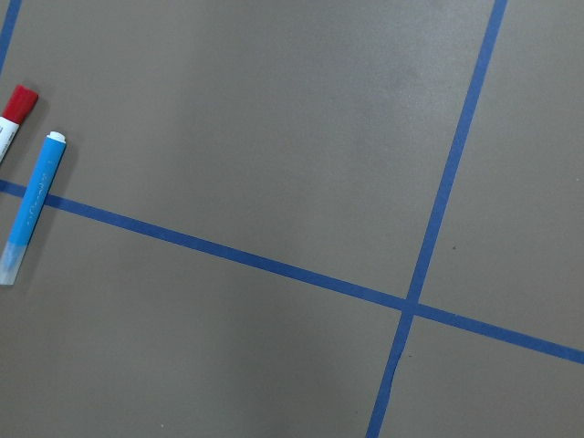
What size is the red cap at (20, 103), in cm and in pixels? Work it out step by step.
Physical span ≈ 3.1 cm
Opposite edges: (12, 120), (29, 88)
Span in pixels = √((29 - 12)² + (120 - 88)²) = 36 px
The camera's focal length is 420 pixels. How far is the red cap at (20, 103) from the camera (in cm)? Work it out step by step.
Depth = focal length · physical span / span in pixels = 420 · 3.1 / 36 = 36.2 cm
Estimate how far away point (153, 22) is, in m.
0.359
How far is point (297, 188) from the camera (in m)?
0.352
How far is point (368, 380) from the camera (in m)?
0.345
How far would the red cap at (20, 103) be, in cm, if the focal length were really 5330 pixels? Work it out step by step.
Depth = focal length · physical span / span in pixels = 5330 · 3.1 / 36 = 459.0 cm
